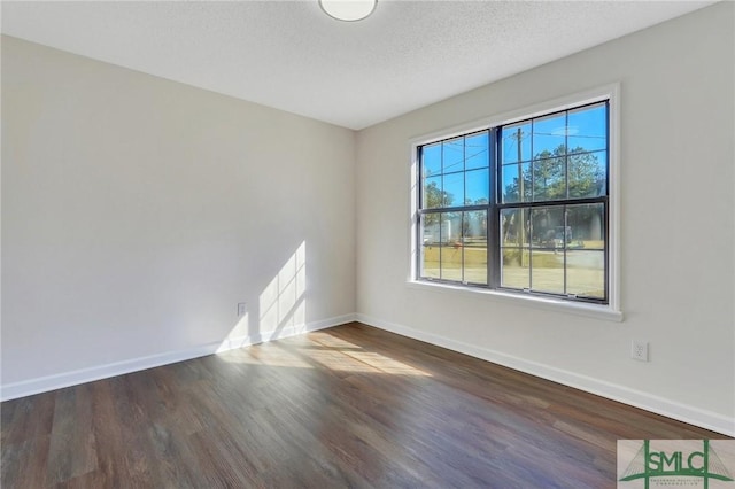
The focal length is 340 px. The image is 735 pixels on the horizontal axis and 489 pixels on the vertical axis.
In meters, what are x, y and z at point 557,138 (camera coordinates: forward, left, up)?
(2.76, -1.55, 0.87)

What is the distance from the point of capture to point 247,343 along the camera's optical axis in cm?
355

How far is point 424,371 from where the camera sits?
2.89 metres

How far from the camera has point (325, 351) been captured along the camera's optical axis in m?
3.37

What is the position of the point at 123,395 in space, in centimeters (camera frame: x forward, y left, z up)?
(245, 177, -110)

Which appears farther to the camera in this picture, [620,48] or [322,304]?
[322,304]

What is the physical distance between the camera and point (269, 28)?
226cm

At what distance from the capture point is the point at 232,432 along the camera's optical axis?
2010mm

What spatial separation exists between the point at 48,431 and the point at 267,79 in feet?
9.65

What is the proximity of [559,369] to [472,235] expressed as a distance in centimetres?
136

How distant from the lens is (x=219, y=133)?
3.31 metres

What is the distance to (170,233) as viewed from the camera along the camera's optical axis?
304 centimetres

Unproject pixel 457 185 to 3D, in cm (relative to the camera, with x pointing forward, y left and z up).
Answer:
(350, -93, 61)

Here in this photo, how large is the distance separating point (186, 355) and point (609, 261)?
3605 millimetres

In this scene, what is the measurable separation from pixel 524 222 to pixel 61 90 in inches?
150

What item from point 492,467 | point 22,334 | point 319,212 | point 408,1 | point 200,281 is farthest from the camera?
point 319,212

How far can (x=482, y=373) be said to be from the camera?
9.29 ft

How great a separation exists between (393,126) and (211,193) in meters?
2.15

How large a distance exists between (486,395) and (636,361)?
1.03 meters

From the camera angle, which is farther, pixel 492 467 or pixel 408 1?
pixel 408 1

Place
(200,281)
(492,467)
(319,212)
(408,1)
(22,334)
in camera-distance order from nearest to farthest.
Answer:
(492,467), (408,1), (22,334), (200,281), (319,212)

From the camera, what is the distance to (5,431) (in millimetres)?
2002
